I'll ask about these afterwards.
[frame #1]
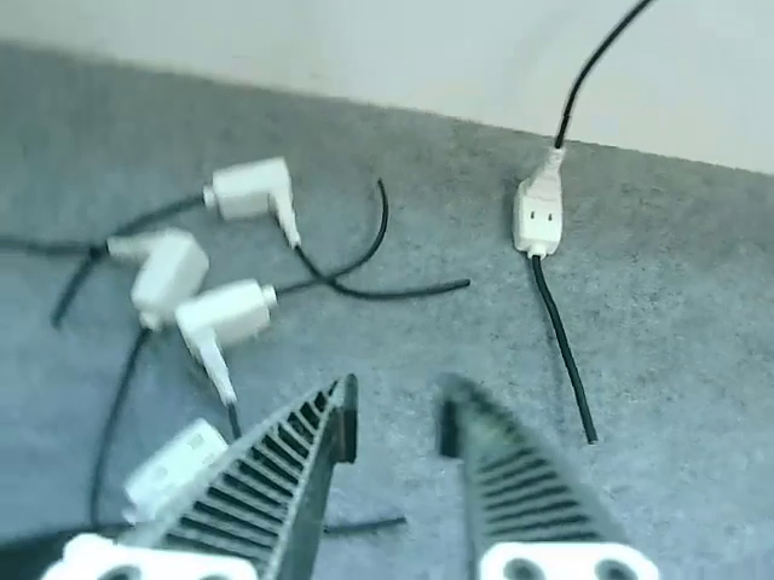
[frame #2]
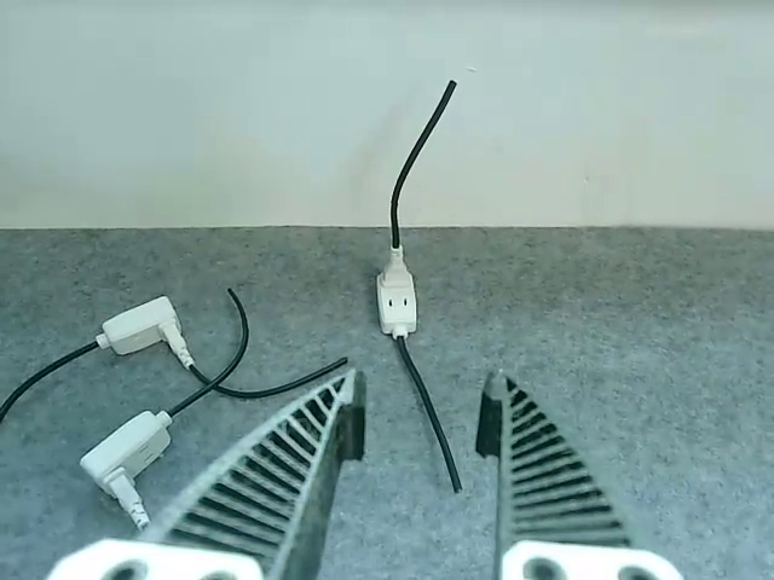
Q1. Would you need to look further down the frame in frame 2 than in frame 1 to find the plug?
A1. yes

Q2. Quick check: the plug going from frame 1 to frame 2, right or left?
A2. left

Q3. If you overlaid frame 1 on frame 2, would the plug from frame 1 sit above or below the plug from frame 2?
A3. above

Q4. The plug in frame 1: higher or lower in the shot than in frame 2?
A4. higher

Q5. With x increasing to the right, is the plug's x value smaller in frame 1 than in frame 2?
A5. no

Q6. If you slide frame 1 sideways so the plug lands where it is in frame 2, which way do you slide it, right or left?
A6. left

